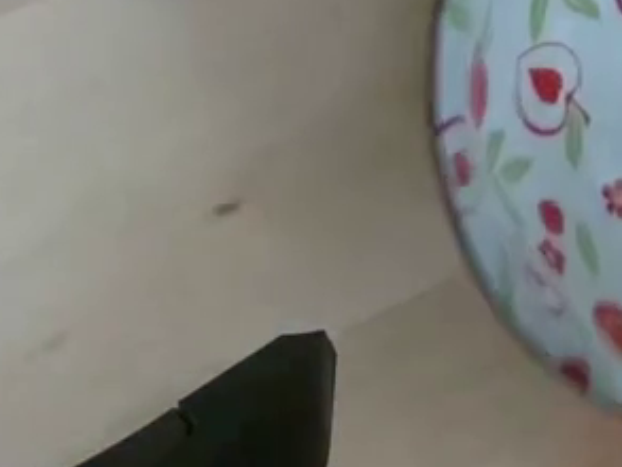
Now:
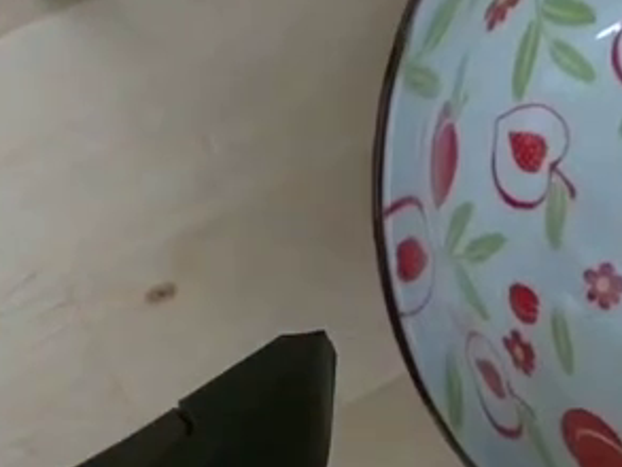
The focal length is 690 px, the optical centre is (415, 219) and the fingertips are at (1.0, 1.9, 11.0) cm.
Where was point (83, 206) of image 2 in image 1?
[156, 132]
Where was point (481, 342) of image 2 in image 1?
[521, 244]
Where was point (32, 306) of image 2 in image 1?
[110, 222]
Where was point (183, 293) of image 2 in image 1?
[247, 208]
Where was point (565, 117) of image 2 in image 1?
[577, 53]
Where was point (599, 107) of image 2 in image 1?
[607, 41]
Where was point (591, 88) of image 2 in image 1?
[598, 24]
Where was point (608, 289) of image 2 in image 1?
out of view
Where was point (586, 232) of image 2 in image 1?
[602, 153]
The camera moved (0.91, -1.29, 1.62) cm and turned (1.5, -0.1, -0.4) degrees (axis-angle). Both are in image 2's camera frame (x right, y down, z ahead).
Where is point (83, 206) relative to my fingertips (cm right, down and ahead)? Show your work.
Same point in image 1: (156, 132)
Lens distortion: small
Without the rotation = (156, 132) rotated by (-1.5, 0.1, 0.4) degrees = (159, 149)
Disparity in x = 159 − 83 = 76 px
Pixels from centre = 159 − 415 = -256 px
Depth = (focal length × move right − pixels from centre × move ahead) ÷ disparity = (690 × 0.91 − (-256) × 1.62) ÷ 76 = (627.9 − (-414.72)) ÷ 76 = 1042.62 ÷ 76 = 13.7 cm
Right of the camera = (x − centre x) × depth ÷ focal length = (83 − 415) × 13.7 ÷ 690 = -6.6 cm
Down from the camera = (y − centre y) × depth ÷ focal length = (206 − 219) × 13.7 ÷ 690 = -0.3 cm
Offset = (right, down, depth) − fingertips = (-6.6, -0.3, 13.7) − (1.0, 1.9, 11.0) = (-7.6, -2.2, 2.7) cm
Would the fingertips close on that exact spot? no
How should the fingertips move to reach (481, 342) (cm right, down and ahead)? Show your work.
Same point in image 1: (521, 244)
Lens distortion: small
Without the rotation = (521, 244) rotated by (-1.5, 0.1, 0.4) degrees = (522, 263)
Disparity in y = 263 − 342 = -79 px
Pixels from centre = 263 − 219 = 44 px
Depth = (focal length × move down − pixels from centre × move ahead) ÷ disparity = (690 × (-1.29) − 44 × 1.62) ÷ (-79) = (-890.1 − 71.28) ÷ (-79) = -961.38 ÷ (-79) = 12.2 cm
Right of the camera = (x − centre x) × depth ÷ focal length = (481 − 415) × 12.2 ÷ 690 = 1.2 cm
Down from the camera = (y − centre y) × depth ÷ focal length = (342 − 219) × 12.2 ÷ 690 = 2.2 cm
Offset = (right, down, depth) − fingertips = (1.2, 2.2, 12.2) − (1.0, 1.9, 11.0) = (0.2, 0.3, 1.2) cm
Would the fingertips close on that exact spot? maybe
